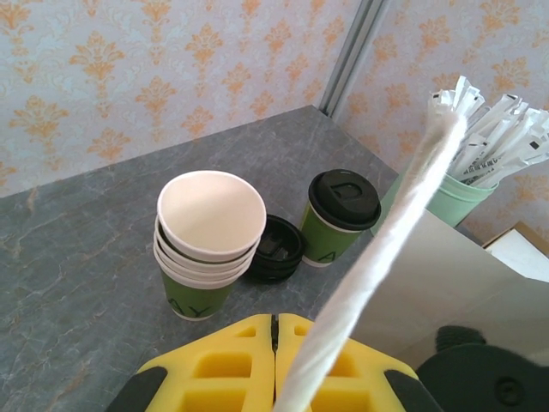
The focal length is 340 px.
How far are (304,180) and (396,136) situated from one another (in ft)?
0.863

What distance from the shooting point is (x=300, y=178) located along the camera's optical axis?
1.883 ft

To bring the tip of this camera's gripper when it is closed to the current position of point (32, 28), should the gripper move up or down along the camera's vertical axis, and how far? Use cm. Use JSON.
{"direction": "up", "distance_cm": 20.4}

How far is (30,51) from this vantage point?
1.080 ft

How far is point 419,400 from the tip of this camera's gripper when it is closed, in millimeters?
45

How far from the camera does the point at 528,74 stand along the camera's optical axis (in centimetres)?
50.5

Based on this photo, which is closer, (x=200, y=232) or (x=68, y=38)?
(x=200, y=232)

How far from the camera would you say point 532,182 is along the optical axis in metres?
0.552

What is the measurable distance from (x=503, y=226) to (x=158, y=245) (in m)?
0.615

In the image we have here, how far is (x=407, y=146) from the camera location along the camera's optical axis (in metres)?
0.689

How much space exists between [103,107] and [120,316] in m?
0.255

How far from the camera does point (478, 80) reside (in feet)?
1.817

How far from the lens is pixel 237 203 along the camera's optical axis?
0.970 ft

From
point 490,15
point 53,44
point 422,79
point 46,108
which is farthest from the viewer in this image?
point 422,79

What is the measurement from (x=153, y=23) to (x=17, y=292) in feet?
1.086

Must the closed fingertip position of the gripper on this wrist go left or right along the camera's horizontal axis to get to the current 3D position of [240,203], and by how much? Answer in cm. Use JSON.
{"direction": "left", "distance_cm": 2.7}

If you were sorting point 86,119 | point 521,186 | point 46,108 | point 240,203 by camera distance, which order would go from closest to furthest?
point 240,203 < point 46,108 < point 86,119 < point 521,186

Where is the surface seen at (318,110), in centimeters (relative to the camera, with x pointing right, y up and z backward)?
(11.2, 22.3, -78.0)

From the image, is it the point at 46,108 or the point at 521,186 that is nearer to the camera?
the point at 46,108

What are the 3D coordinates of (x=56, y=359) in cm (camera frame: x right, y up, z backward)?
(-20.2, -14.3, -31.5)

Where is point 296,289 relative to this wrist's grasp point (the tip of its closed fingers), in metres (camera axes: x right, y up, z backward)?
(0.032, -0.071, -0.335)

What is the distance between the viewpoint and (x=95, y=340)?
0.333 metres

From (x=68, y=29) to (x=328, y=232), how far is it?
347mm

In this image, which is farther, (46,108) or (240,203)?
(46,108)

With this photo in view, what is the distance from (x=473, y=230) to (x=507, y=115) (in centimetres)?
32.9

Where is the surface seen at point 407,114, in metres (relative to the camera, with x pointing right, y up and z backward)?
(0.272, 0.182, -0.664)

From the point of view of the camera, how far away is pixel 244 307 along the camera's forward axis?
0.396 metres
